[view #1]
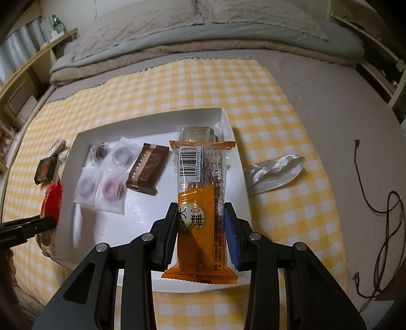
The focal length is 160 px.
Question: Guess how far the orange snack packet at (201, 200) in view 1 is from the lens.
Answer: about 9.8 centimeters

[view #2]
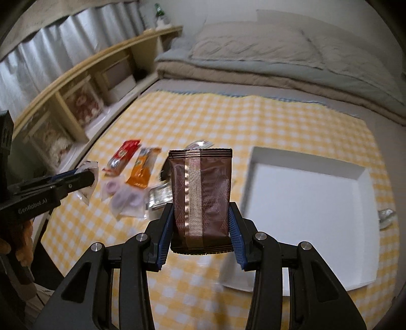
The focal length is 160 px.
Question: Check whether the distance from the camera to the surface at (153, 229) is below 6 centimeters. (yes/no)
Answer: no

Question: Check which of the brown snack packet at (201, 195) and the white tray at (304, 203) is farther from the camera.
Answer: the white tray

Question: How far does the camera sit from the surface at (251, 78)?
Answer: about 62.7 centimeters

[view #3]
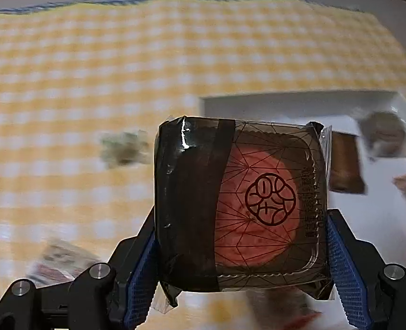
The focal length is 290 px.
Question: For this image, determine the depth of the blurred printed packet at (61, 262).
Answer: about 25.9 centimeters

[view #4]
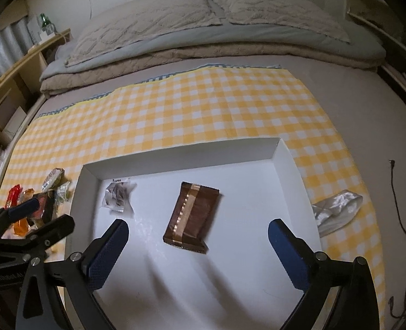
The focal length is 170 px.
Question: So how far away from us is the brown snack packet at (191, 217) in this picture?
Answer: about 20.8 centimeters

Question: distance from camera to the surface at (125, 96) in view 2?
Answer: about 68.8 centimeters

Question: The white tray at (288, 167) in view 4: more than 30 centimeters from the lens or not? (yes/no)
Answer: no

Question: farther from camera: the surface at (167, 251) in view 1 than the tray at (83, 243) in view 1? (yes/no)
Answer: no

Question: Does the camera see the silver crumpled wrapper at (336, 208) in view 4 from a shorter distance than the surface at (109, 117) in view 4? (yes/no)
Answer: yes

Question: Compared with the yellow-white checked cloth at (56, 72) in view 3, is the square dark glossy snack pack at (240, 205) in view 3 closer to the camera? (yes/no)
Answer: yes

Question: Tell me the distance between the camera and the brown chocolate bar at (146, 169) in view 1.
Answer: about 24.5 centimeters

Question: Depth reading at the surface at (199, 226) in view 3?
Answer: about 9.1 centimeters

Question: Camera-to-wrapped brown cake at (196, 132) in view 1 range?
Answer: about 24.9 centimeters

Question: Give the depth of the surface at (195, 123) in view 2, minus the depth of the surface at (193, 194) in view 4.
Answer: 25.0 centimeters

